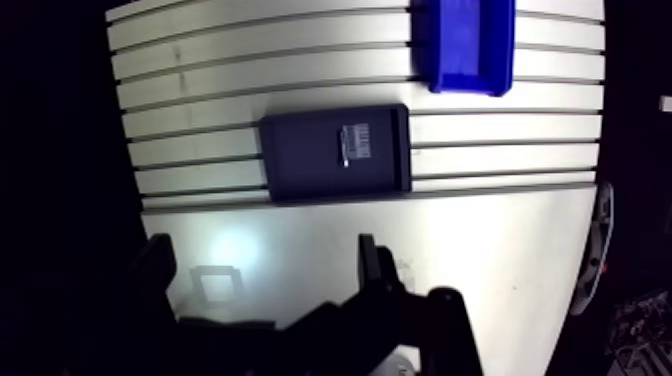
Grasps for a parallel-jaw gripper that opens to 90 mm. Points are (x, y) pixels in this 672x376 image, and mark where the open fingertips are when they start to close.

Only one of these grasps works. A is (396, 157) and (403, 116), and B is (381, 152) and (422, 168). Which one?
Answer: B

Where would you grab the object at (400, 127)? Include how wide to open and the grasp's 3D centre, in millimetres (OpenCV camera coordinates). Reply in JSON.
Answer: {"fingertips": [[386, 151], [415, 153]], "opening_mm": 42, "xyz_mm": [100, -67, 548]}

